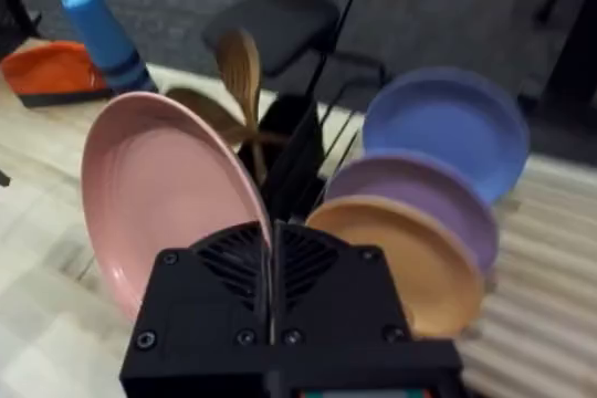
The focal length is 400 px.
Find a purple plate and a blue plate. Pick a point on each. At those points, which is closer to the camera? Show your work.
Purple plate: pixel (427, 199), depth ≈ 40.0 cm
Blue plate: pixel (450, 122), depth ≈ 45.2 cm
Compare the depths: 40.0 < 45.2
Closer: purple plate
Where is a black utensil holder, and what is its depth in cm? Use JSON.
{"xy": [293, 144], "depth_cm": 45.8}
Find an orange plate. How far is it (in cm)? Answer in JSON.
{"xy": [416, 260], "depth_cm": 38.5}
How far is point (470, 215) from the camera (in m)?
0.379
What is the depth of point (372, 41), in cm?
205.4
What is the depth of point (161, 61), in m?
2.376
